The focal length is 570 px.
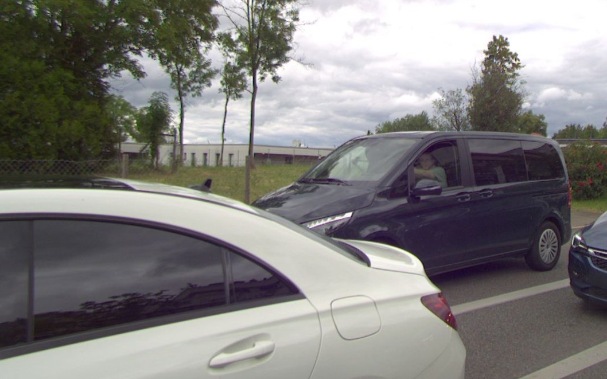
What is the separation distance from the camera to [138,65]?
80.4 ft

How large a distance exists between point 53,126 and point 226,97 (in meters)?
19.2

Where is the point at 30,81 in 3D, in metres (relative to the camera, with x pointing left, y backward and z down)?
(10.28, -22.78, -3.98)

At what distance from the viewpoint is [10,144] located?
22.6 m

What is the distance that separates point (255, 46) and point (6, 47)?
1568 cm

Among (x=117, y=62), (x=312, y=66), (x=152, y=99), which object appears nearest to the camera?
(x=117, y=62)

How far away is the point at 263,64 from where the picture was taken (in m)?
32.1

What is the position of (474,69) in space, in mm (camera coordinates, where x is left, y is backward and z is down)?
(-18448, -59115, -12356)

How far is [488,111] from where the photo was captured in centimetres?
5731

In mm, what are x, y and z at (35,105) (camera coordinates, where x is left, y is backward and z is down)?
(9978, -22570, -3095)

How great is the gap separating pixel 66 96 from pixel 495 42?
166ft

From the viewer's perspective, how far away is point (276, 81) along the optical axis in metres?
32.6

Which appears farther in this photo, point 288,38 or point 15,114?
point 288,38

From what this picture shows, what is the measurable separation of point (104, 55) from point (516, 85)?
5019 cm

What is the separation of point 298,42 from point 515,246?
28.6 m

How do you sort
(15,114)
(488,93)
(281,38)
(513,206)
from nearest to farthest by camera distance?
(513,206) < (15,114) < (281,38) < (488,93)

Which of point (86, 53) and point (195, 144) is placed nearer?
point (86, 53)

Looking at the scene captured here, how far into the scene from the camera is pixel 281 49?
31.3 meters

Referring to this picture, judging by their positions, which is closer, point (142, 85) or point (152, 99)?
point (142, 85)

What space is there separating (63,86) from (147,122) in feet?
12.9

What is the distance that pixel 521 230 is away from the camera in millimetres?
7208

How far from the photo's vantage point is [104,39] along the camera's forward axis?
2599 cm

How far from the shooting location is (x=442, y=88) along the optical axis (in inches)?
2284
